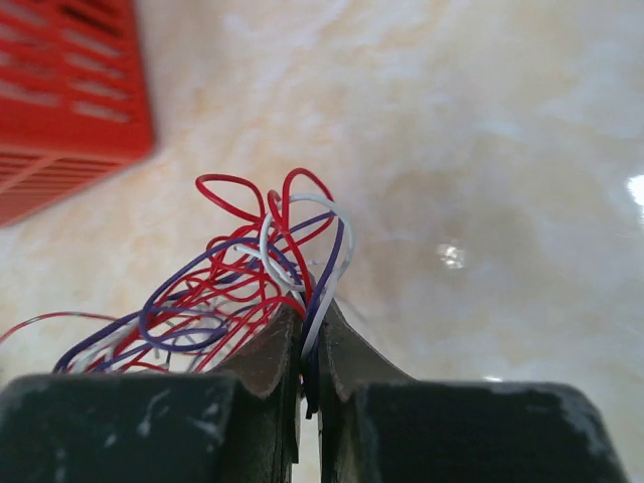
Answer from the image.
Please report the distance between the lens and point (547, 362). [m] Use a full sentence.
Point (547, 362) lies at roughly 0.160 m from the camera.
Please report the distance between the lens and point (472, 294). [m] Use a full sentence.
Point (472, 294) lies at roughly 0.174 m from the camera.
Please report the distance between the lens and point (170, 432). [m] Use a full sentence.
Point (170, 432) lies at roughly 0.031 m from the camera.
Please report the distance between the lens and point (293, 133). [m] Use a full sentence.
Point (293, 133) lies at roughly 0.218 m from the camera.
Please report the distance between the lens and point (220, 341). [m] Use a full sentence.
Point (220, 341) lies at roughly 0.249 m from the camera.
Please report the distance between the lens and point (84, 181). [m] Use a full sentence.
Point (84, 181) lies at roughly 0.281 m from the camera.
